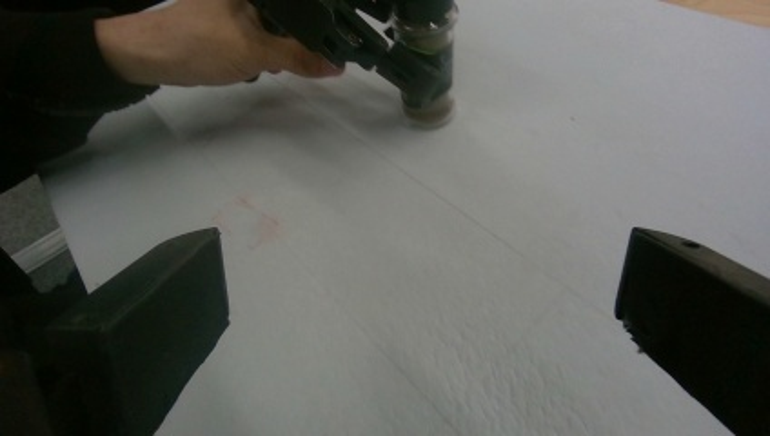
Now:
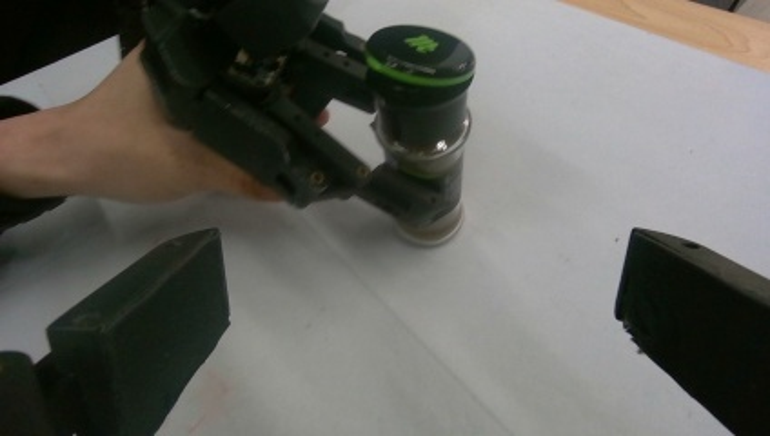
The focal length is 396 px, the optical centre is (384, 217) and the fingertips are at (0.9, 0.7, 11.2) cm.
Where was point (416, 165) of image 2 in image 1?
[420, 41]
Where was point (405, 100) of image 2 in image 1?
out of view
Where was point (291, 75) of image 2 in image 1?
out of view
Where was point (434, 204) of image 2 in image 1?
[433, 76]
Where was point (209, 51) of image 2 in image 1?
out of view
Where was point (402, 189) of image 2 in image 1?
[409, 60]
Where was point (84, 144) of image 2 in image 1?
[178, 31]
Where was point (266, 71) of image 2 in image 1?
out of view
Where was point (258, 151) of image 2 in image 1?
[311, 19]
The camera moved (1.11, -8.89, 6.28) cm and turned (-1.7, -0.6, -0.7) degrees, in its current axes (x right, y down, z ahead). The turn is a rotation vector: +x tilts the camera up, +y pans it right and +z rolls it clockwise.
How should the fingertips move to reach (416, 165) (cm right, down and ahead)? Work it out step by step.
Same point in image 1: (420, 41)
Lens distortion: small
Corrected for the turn = (420, 41) rotated by (1.7, 0.6, 0.7) degrees = (427, 27)
Disparity in y = 27 - 165 = -138 px
Pixels from centre = 27 - 217 = -190 px
Depth = (focal length * move down - pixels from centre * move ahead) / disparity = (396 * (-8.89) - (-190) * 6.28) / (-138) = (-3520.44 - (-1193.2)) / (-138) = -2327.24 / (-138) = 16.9 cm
Right of the camera = (x - centre x) * depth / focal length = (416 - 384) * 16.9 / 396 = 1.4 cm
Down from the camera = (y - centre y) * depth / focal length = (165 - 217) * 16.9 / 396 = -2.2 cm
Offset = (right, down, depth) - fingertips = (1.4, -2.2, 16.9) - (0.9, 0.7, 11.2) = (0.5, -2.9, 5.7) cm
Between the fingers? no
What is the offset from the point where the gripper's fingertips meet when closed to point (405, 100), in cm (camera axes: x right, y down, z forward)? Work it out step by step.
Same point in image 1: out of view, so can't triangulate
Depth by eye ~ 14.0 cm
Right of the camera = (x - centre x) * depth / focal length = (405 - 384) * 14.0 / 396 = 0.7 cm
Down from the camera = (y - centre y) * depth / focal length = (100 - 217) * 14.0 / 396 = -4.1 cm
Offset = (right, down, depth) - fingertips = (0.7, -4.1, 14.0) - (0.9, 0.7, 11.2) = (-0.2, -4.8, 2.8) cm
Between the fingers? no
